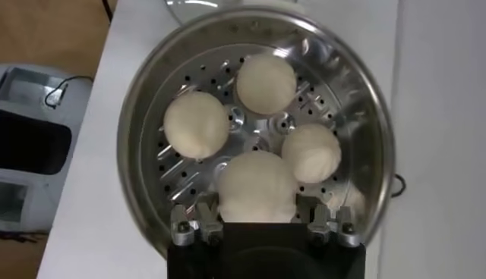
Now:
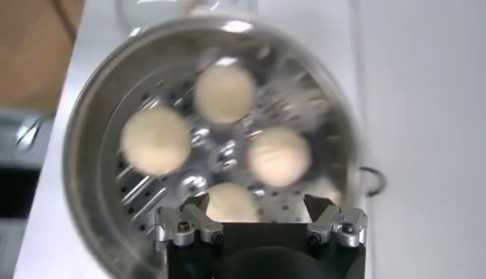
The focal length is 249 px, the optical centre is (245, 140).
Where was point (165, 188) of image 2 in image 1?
[200, 171]
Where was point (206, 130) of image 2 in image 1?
[243, 119]
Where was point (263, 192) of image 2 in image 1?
[289, 185]
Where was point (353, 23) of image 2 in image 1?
[395, 17]
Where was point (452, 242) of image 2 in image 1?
[458, 249]
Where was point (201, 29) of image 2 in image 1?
[251, 19]
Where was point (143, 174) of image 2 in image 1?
[182, 156]
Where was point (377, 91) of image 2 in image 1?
[409, 92]
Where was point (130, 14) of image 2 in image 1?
out of view
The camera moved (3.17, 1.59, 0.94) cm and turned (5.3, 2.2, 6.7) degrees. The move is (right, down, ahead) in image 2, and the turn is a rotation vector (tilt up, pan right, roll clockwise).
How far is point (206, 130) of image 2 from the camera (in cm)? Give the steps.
Same point in image 1: (243, 119)
Lens distortion: small
With the camera's turn undone = (243, 119) rotated by (-5.3, -2.2, -6.7) degrees = (232, 143)
Shift in x = 232 - 206 = 26 px
Pixels from centre = 232 - 245 = -13 px
Depth = (focal length · move right - pixels from centre · move ahead) / shift = (249 · 3.17 - (-13) · 0.94) / 26 = (789.33 - (-12.22)) / 26 = 801.55 / 26 = 30.8 cm
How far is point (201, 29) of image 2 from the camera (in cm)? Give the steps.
Same point in image 1: (251, 19)
Lens distortion: small
With the camera's turn undone = (251, 19) rotated by (-5.3, -2.2, -6.7) degrees = (229, 47)
Shift in x = 229 - 201 = 28 px
Pixels from centre = 229 - 245 = -16 px
Depth = (focal length · move right - pixels from centre · move ahead) / shift = (249 · 3.17 - (-16) · 0.94) / 28 = (789.33 - (-15.04)) / 28 = 804.37 / 28 = 28.7 cm
